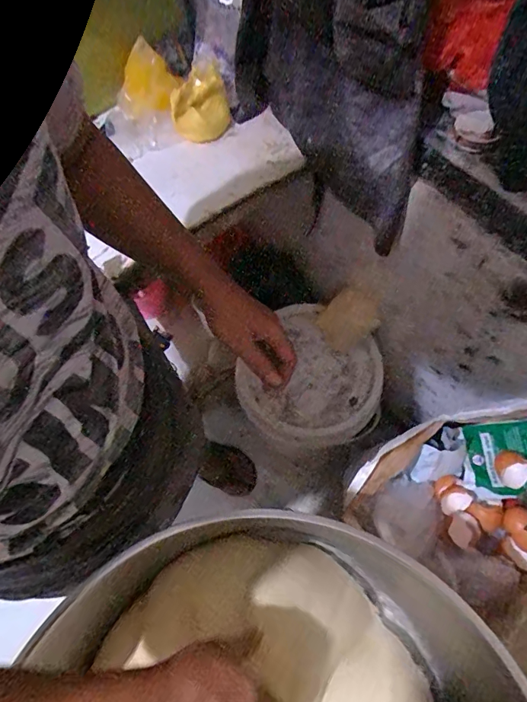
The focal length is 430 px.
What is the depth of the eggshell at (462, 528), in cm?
56.2
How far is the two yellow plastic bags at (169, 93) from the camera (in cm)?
72.0
